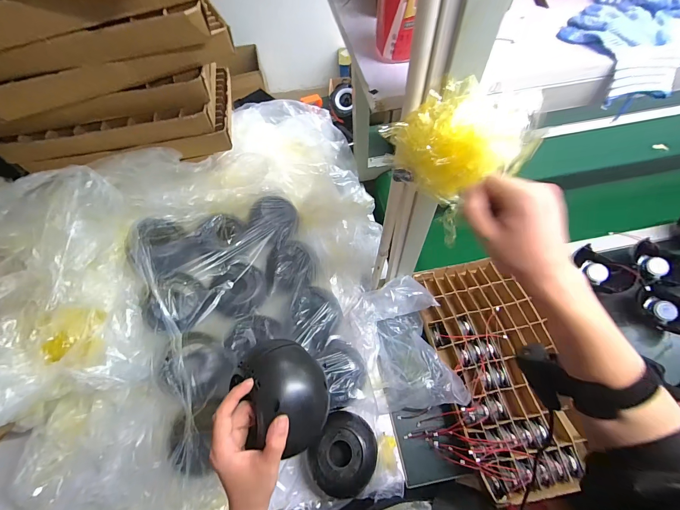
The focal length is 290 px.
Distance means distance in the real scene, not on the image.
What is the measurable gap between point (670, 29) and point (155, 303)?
90.4cm

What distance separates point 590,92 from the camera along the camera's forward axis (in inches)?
15.27

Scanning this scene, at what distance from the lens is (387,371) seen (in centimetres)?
64.7

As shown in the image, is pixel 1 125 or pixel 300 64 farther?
pixel 300 64

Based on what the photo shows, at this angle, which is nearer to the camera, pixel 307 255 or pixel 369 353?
pixel 369 353

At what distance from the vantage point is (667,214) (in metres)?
1.03

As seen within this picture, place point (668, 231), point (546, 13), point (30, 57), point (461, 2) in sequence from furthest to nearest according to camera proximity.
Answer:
point (668, 231) > point (30, 57) > point (546, 13) > point (461, 2)

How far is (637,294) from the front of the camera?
25.52 inches

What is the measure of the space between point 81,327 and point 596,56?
35.45 inches

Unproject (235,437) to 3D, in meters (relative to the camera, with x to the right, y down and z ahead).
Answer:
(-0.109, 0.191, 0.308)

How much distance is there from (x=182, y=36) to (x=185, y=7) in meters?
0.06

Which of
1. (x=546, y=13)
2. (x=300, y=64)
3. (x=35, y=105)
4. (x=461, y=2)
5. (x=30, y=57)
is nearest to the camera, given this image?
(x=461, y=2)

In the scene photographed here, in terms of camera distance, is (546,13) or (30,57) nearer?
(546,13)

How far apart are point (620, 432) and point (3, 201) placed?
35.22 inches

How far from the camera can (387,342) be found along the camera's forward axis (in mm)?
677

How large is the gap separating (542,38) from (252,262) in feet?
2.08

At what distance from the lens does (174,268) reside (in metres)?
0.62

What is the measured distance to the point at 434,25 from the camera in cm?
26.0

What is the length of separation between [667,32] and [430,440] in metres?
0.73

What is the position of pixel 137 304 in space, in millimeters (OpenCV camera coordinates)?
(-394, 96, 572)

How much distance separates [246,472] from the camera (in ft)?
0.96

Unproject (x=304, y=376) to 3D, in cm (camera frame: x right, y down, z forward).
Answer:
(-4.1, 14.1, 34.2)

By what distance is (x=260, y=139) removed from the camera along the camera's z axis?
2.946 ft
